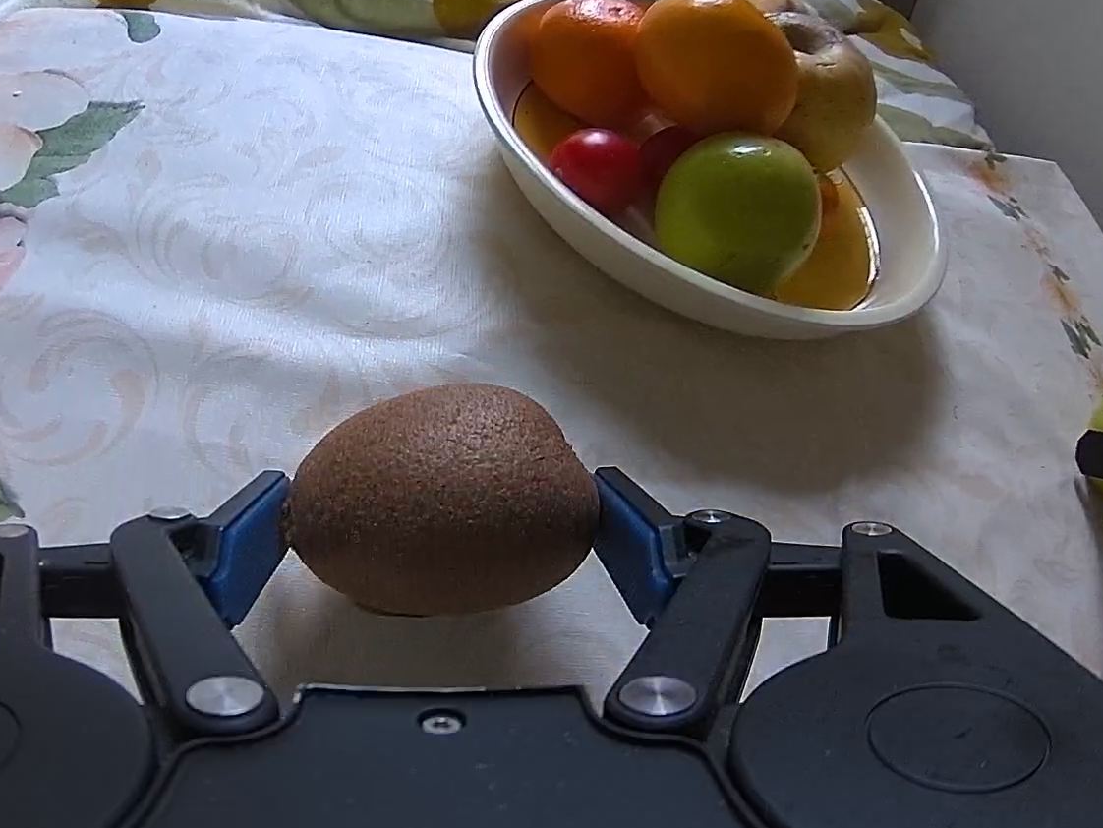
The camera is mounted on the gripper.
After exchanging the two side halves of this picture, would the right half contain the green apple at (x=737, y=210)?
No.
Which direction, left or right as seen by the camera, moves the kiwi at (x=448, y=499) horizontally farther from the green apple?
Left.
